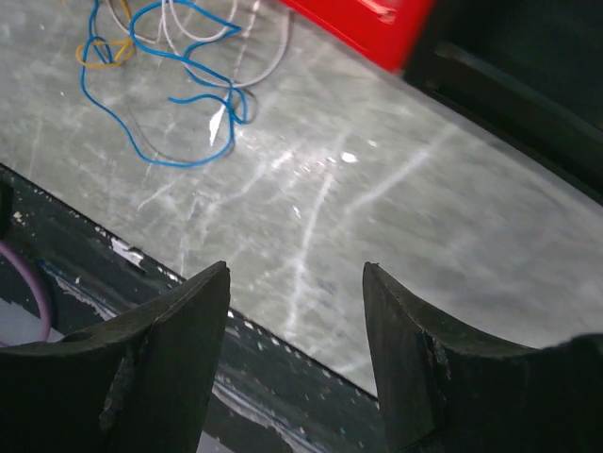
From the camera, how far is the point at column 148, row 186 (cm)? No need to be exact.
26

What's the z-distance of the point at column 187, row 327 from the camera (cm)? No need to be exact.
10

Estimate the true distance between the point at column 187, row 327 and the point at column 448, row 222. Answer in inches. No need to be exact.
6

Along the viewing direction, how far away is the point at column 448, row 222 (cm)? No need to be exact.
20

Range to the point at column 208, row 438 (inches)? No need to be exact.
12

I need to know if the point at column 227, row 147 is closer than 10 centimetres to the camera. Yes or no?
no

